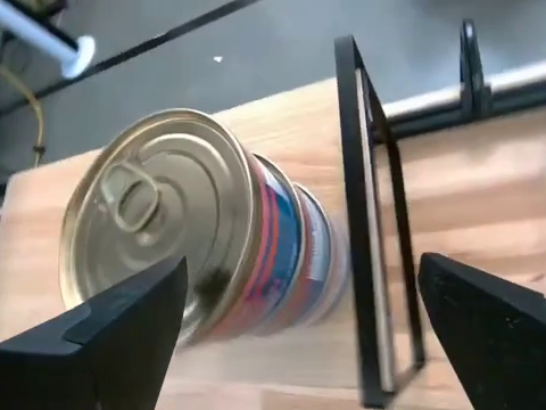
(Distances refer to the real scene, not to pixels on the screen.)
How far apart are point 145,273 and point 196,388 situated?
37.1cm

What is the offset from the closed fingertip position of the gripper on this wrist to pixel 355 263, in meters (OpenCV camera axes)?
(0.031, 0.011, 0.075)

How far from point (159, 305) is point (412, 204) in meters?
0.315

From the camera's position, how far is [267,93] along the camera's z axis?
1551 millimetres

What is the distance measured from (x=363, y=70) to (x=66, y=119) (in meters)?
2.376

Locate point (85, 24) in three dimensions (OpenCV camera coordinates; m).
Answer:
(-1.226, -1.181, 2.389)

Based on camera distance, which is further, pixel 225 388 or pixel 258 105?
pixel 225 388

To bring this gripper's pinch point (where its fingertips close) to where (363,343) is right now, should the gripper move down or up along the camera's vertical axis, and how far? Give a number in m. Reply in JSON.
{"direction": "down", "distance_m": 0.046}

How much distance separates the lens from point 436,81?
1254 millimetres

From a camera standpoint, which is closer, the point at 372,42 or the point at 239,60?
the point at 372,42

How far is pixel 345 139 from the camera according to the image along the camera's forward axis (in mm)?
204

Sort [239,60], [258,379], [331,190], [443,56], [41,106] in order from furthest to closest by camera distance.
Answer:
[41,106] > [239,60] > [443,56] > [258,379] > [331,190]

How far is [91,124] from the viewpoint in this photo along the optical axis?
81.02 inches

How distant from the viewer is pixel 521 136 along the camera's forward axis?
0.327 metres

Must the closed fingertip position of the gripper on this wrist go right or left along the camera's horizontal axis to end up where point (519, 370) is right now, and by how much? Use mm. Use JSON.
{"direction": "right", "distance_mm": 36}

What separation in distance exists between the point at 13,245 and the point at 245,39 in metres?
1.561

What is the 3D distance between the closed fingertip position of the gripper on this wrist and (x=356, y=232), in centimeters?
8.5

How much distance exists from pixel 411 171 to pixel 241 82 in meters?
1.405

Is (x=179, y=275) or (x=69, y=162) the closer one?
(x=179, y=275)

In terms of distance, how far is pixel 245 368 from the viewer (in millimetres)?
386

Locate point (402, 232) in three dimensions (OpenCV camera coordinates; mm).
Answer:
(123, 27, 350)

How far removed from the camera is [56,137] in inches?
86.00

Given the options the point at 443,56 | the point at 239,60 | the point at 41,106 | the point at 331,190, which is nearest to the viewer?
the point at 331,190

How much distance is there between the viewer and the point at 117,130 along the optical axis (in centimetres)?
193.9

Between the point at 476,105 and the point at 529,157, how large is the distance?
6.5 cm

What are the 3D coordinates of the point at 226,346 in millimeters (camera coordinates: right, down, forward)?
(-50, 155, 402)

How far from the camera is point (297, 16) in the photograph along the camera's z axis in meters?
1.603
